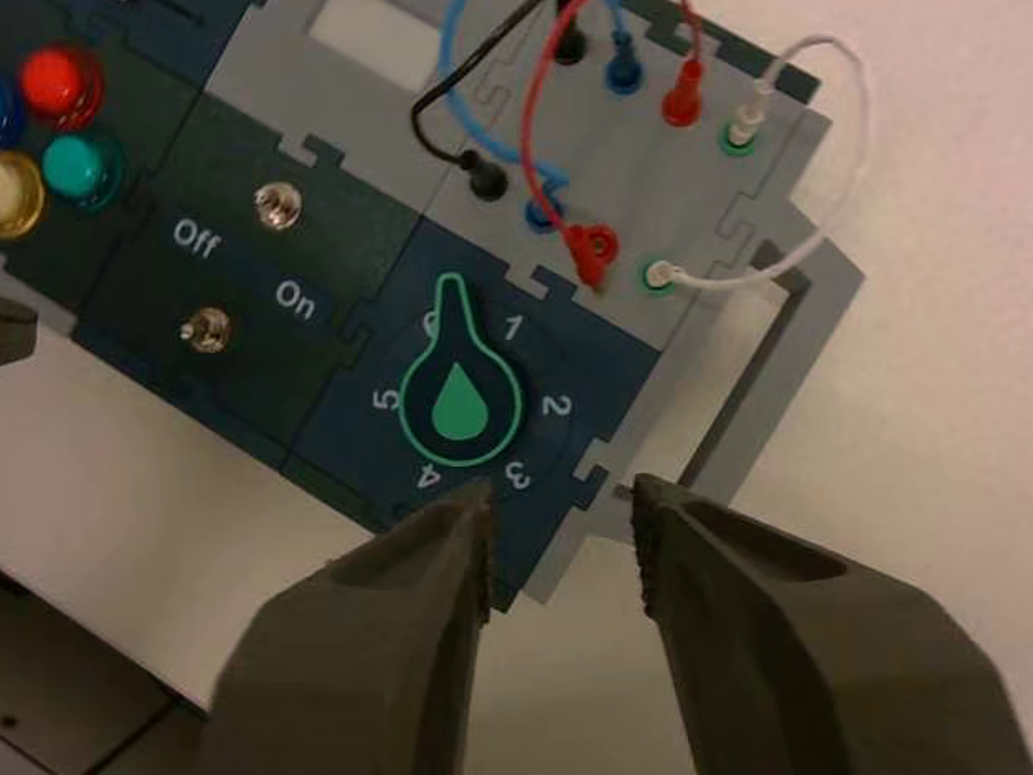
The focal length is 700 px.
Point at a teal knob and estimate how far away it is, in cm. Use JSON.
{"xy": [457, 396], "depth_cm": 23.4}
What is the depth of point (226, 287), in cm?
26.4
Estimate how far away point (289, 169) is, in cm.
26.2
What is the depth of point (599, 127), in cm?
25.0
